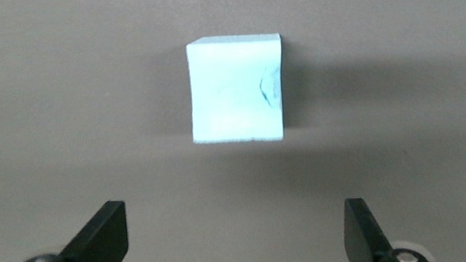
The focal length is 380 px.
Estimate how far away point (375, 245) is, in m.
0.116
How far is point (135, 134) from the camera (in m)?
0.294
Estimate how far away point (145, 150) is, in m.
0.296
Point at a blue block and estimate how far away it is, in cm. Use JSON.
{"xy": [236, 88], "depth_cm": 23.0}
